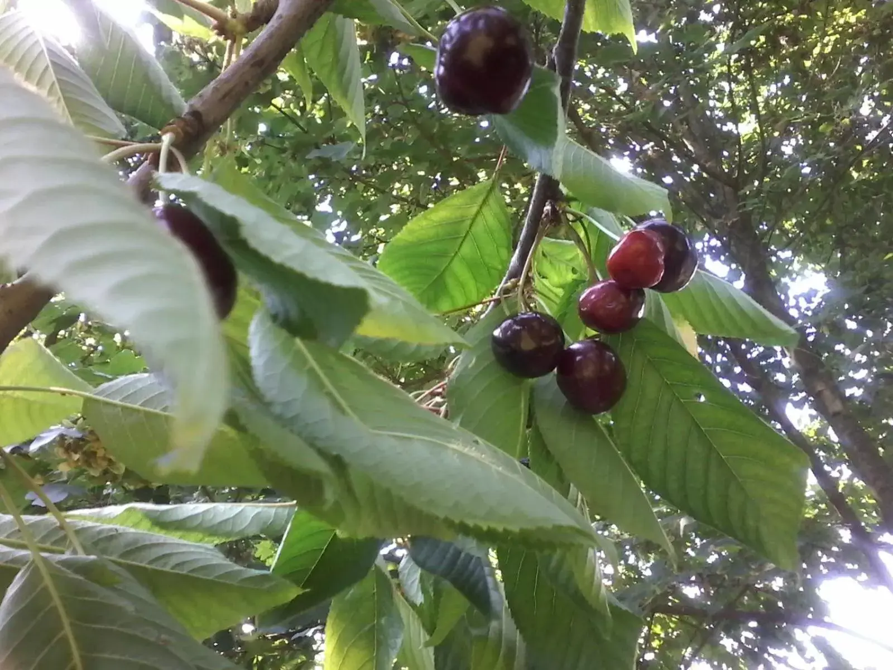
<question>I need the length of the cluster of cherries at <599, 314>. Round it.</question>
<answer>It comes to about 7 cm.</answer>
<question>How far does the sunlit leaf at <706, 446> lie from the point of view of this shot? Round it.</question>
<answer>It's 34 cm away.</answer>
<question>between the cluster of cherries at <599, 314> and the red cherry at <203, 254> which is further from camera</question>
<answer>The cluster of cherries sits farther back.</answer>
